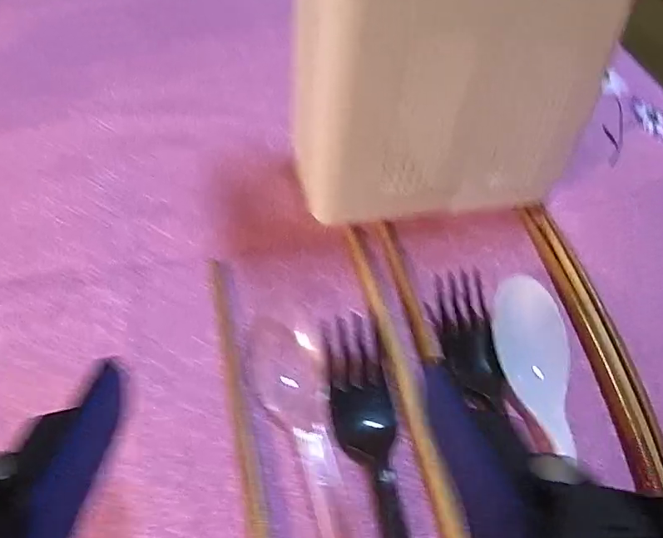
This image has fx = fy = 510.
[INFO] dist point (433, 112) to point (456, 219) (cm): 7
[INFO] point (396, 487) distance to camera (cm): 17
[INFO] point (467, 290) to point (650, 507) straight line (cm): 16
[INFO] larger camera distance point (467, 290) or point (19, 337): point (467, 290)
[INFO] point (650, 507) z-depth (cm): 7
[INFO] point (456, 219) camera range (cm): 25
